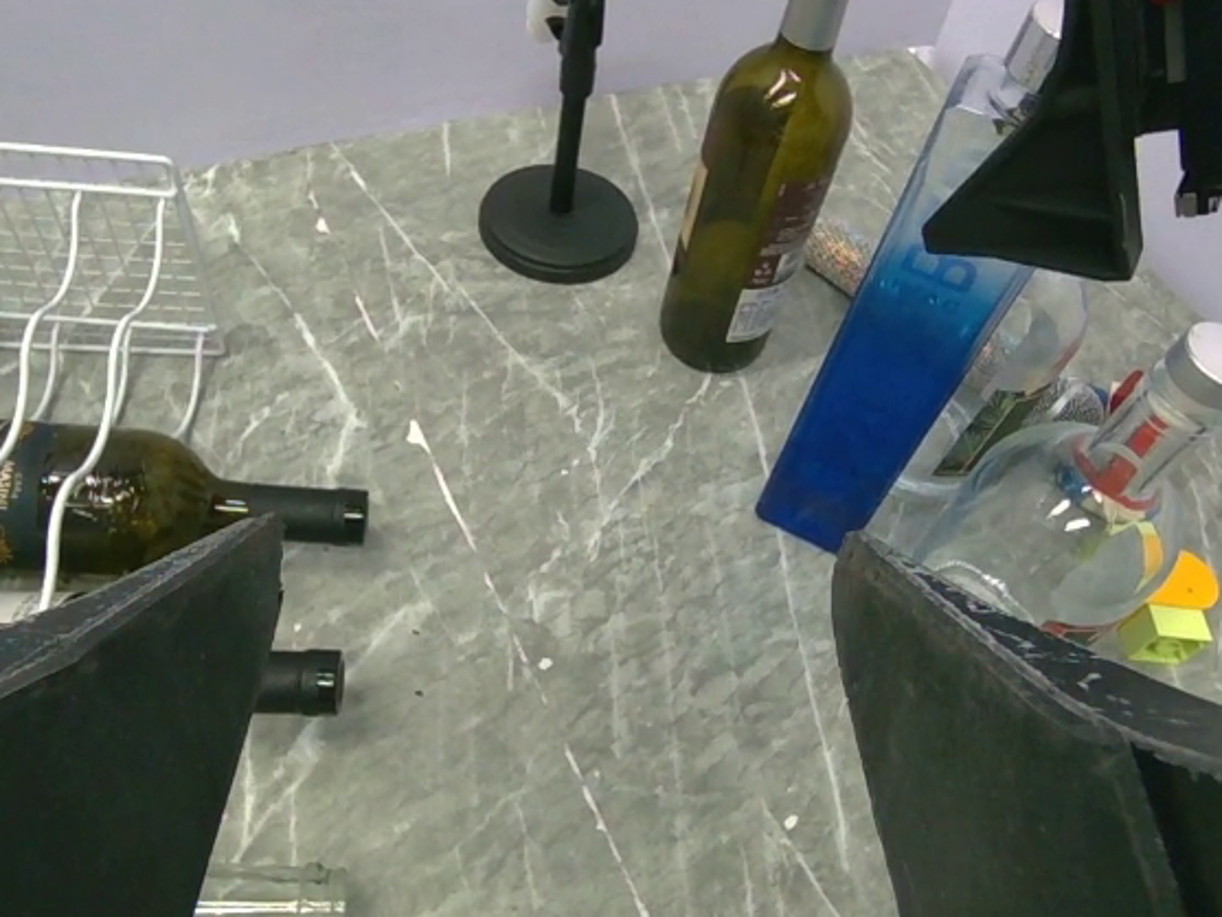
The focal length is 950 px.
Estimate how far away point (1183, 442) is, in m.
0.362
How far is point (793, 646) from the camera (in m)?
0.516
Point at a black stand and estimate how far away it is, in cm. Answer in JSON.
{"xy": [553, 211], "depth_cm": 68.0}
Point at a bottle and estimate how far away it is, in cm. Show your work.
Position in the image: (779, 119)
Endpoints: (713, 109), (838, 151)
Size in pixels = √((838 - 713)² + (151 - 109)²) = 132 px
True size ≈ 7.0 cm
Depth = focal length × true size / size in pixels = 950 × 7.0 / 132 = 50.4 cm
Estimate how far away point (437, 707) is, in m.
0.470
